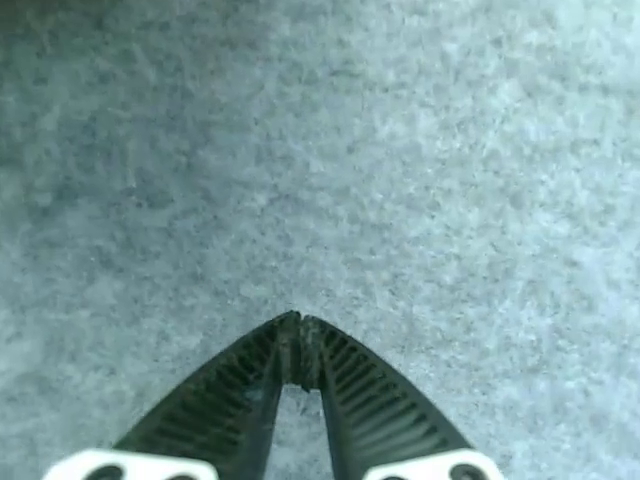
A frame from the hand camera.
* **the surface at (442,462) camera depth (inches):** 2.9
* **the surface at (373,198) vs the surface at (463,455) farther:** surface at (373,198)
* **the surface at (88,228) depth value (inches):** 5.1
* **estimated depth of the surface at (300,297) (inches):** 5.3
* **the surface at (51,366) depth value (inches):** 5.1
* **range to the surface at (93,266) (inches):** 5.1
